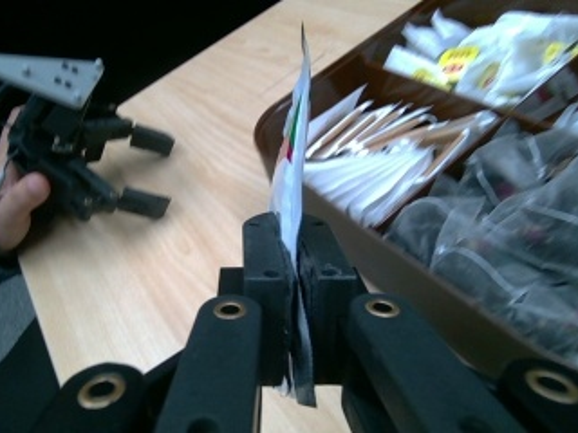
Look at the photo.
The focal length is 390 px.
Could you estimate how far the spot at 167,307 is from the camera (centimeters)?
27.7 centimeters
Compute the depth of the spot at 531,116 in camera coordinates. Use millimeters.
274 millimeters
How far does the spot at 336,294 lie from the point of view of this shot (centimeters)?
7.6 centimeters
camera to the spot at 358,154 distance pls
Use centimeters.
27.6 centimeters
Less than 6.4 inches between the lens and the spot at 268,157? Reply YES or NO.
NO
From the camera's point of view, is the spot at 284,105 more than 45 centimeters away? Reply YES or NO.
NO
